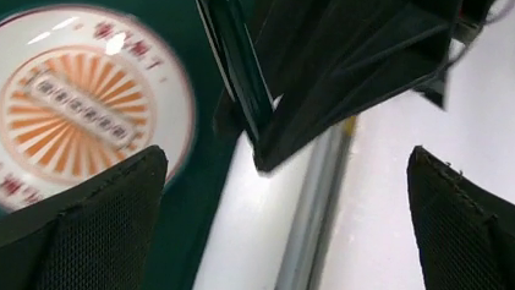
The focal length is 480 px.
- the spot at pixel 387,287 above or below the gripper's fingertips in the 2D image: below
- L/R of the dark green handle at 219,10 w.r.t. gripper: left
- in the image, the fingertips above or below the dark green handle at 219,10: below
